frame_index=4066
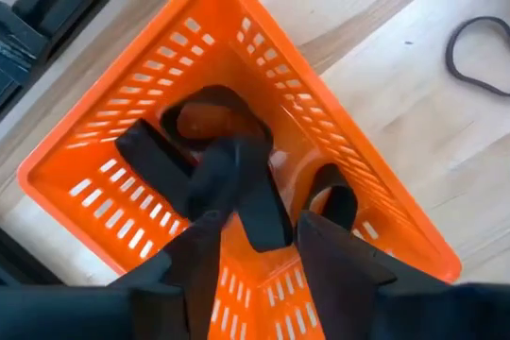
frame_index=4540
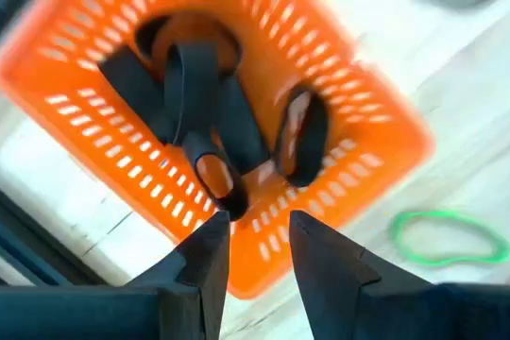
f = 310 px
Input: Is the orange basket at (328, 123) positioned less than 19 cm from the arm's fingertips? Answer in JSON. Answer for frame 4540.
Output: {"result": true}
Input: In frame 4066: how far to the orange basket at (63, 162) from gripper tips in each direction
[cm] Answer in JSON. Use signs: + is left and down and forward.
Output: {"left_cm": 8.4, "down_cm": -1.5, "forward_cm": 2.7}
